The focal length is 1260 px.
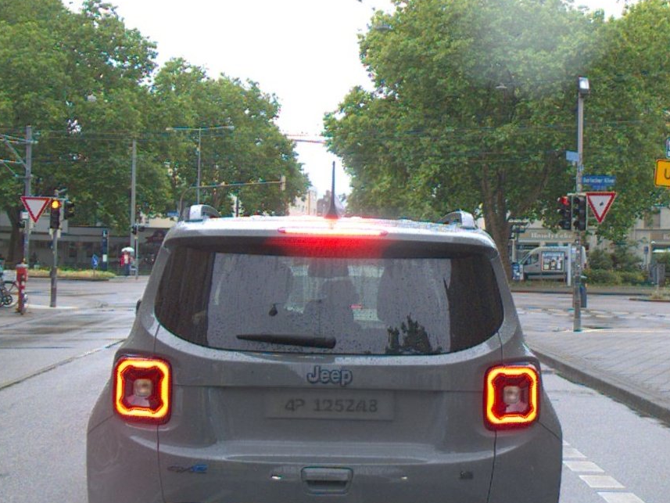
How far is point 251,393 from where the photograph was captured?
4302mm

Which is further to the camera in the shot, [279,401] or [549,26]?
[549,26]

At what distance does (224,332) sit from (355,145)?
69995mm

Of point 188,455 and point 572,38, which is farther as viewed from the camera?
point 572,38

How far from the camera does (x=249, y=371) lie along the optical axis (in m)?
4.33

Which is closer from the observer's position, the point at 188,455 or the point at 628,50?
the point at 188,455

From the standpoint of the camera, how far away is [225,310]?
447cm

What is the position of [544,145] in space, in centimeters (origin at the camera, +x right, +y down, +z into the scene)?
(1225, -586, 7320)

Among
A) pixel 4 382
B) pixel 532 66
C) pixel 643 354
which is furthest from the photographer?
pixel 532 66

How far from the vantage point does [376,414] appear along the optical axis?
14.4ft

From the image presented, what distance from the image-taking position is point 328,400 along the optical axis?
437 cm

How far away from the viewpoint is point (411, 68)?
71140 mm

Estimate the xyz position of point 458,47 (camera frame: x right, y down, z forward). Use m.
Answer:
(6.90, -10.86, 70.22)

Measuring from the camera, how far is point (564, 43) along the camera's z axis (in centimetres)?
6947

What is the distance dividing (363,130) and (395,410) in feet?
231

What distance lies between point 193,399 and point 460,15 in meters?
69.8

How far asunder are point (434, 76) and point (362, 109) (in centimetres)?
754

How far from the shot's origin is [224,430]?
14.3 ft

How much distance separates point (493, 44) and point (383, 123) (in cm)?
778

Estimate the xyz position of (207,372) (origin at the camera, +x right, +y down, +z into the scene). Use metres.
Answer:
(-0.44, 0.40, 4.37)

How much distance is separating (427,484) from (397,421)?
230 millimetres

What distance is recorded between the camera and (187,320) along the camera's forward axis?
4512 mm

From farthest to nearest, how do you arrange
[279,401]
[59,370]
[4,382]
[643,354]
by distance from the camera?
[643,354], [59,370], [4,382], [279,401]
